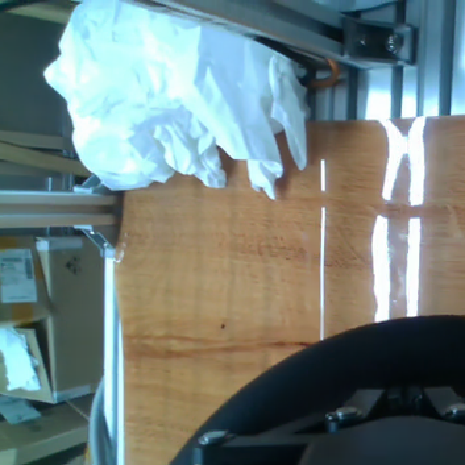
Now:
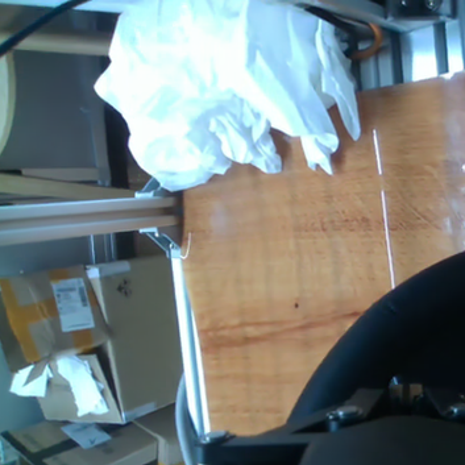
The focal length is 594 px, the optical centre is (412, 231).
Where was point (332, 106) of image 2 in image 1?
[280, 132]
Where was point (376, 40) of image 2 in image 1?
[333, 72]
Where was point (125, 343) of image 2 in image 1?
[67, 321]
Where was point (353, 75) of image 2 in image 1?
[307, 104]
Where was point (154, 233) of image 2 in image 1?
[89, 231]
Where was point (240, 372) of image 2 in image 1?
[158, 384]
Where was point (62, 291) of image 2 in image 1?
[7, 261]
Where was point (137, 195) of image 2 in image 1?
[76, 189]
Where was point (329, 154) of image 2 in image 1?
[274, 179]
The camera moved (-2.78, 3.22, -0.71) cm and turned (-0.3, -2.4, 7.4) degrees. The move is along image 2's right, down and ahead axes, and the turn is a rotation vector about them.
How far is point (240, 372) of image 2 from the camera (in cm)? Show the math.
Same point in image 1: (158, 384)
Lens distortion: small
Corrected for the turn = (158, 384) rotated by (0.3, 2.4, -7.4) degrees = (208, 408)
Parallax in y = 408 − 372 = 36 px
Pixels from centre = 408 − 231 = 177 px
Depth = (focal length × move down − pixels from centre × move ahead) ÷ parallax = (594 × 3.22 − 177 × (-0.71)) ÷ 36 = (1912.68 − (-125.67)) ÷ 36 = 2038.35 ÷ 36 = 56.6 cm
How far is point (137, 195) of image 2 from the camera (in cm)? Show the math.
Same point in image 1: (76, 189)
Lens distortion: small
Corrected for the turn = (76, 189) rotated by (0.3, 2.4, -7.4) degrees = (105, 228)
Parallax in y = 228 − 195 = 33 px
Pixels from centre = 228 − 231 = -3 px
Depth = (focal length × move down − pixels from centre × move ahead) ÷ parallax = (594 × 3.22 − (-3) × (-0.71)) ÷ 33 = (1912.68 − 2.13) ÷ 33 = 1910.55 ÷ 33 = 57.9 cm
